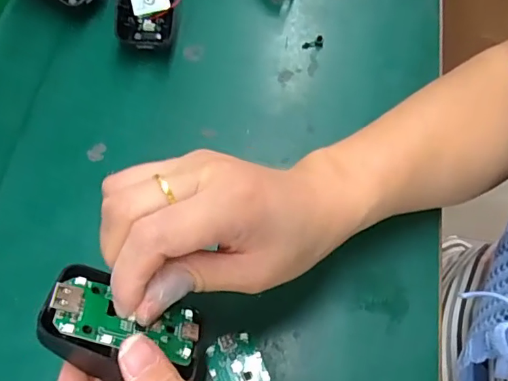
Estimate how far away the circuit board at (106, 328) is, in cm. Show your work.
Endpoints: (50, 299), (197, 341)
True span: about 6.7 cm
Span in the image = sqrt((197 - 50)^2 + (341 - 299)^2) = 153 px
Focal length: about 490 px
Distance = focal length * true span / span in the image = 490 * 6.7 / 153 = 21.5 cm
